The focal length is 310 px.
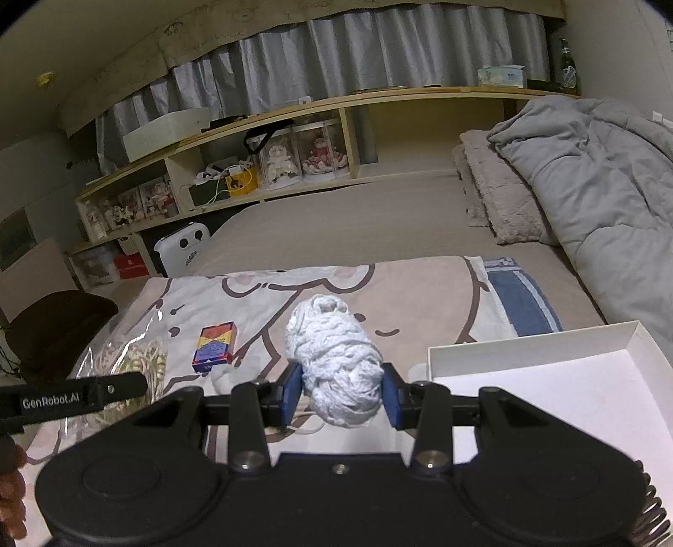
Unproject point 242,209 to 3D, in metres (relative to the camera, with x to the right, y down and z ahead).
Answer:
(-0.390, -0.316, 1.128)

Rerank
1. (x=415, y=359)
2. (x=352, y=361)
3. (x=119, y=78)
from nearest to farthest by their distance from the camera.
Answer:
(x=352, y=361)
(x=415, y=359)
(x=119, y=78)

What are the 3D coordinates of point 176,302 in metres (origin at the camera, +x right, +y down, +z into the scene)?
(-0.334, 0.021, 0.562)

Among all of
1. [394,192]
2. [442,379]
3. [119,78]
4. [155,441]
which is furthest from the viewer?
[119,78]

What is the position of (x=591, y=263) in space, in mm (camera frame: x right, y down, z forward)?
(409, -48, 397)

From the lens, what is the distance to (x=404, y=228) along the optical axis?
72.4 centimetres

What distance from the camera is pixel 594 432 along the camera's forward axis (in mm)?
230

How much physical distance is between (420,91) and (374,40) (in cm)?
43.0

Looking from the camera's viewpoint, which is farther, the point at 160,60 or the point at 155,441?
the point at 160,60

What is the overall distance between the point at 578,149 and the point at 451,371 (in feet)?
1.87

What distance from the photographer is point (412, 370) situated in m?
0.37

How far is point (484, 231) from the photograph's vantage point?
2.179 ft

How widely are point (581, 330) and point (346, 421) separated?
331 millimetres

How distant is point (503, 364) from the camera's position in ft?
1.06

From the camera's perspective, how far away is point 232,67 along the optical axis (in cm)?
106.5

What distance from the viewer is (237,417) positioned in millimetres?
72

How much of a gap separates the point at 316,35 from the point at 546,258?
1161 millimetres

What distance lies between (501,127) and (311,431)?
715 millimetres

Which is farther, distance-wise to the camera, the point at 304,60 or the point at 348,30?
the point at 304,60

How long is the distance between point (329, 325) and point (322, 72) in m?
1.27

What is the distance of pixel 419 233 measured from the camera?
694 mm

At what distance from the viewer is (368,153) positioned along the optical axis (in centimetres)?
118.6
